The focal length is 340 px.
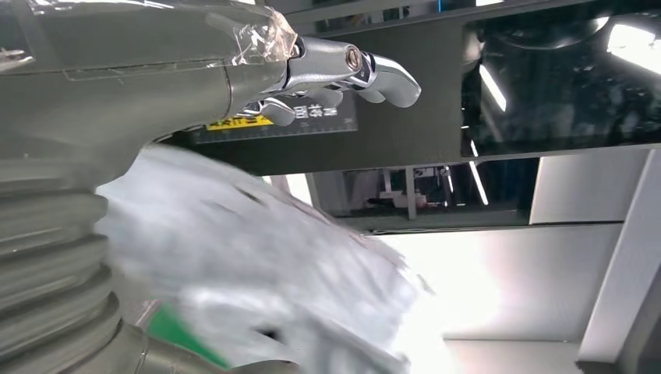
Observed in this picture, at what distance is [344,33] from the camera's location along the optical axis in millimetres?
304

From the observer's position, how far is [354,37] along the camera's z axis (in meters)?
0.302
